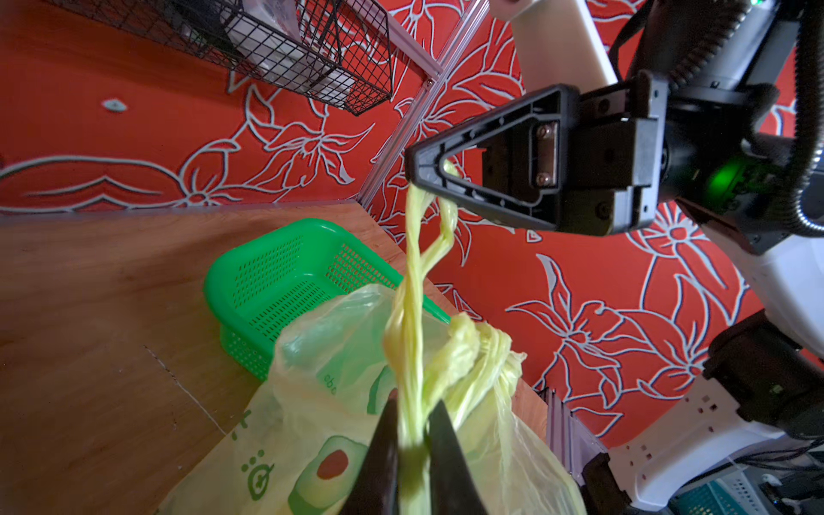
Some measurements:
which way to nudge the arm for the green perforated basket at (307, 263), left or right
left
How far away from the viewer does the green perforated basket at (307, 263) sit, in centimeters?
49.9 cm
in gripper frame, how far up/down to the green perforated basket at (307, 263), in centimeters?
15.8 cm down
